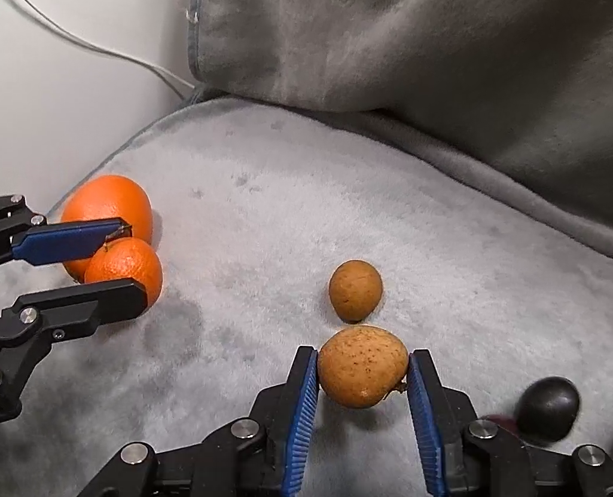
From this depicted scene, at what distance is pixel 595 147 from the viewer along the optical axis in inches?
5.48

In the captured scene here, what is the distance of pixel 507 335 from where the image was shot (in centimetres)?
14.4

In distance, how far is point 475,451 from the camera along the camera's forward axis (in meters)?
0.066

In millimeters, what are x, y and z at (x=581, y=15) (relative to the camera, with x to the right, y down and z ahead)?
(117, -109, 105)

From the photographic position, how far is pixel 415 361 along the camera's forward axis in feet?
0.347

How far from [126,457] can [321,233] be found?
159 mm

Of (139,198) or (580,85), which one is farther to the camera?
(139,198)

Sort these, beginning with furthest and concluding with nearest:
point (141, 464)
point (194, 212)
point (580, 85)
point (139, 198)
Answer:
point (194, 212), point (139, 198), point (580, 85), point (141, 464)

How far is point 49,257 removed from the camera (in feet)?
0.460

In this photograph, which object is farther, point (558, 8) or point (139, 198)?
point (139, 198)

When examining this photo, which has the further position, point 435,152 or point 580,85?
point 435,152

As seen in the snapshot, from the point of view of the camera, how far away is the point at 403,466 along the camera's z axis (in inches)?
4.74

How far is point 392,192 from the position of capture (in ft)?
0.710

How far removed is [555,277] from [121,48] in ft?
1.330

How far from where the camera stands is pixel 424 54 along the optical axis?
0.570 ft

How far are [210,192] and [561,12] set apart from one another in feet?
0.787

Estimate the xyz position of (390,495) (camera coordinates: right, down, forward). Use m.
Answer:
(0.029, 0.094, 0.114)

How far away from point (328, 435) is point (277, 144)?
0.210m

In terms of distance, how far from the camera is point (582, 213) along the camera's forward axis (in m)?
0.171

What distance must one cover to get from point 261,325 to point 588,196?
19.1 cm

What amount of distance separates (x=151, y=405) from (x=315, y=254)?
0.385 ft

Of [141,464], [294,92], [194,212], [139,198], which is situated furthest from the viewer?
[294,92]

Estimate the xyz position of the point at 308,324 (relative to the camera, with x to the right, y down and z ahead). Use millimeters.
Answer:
(1, 36, 172)
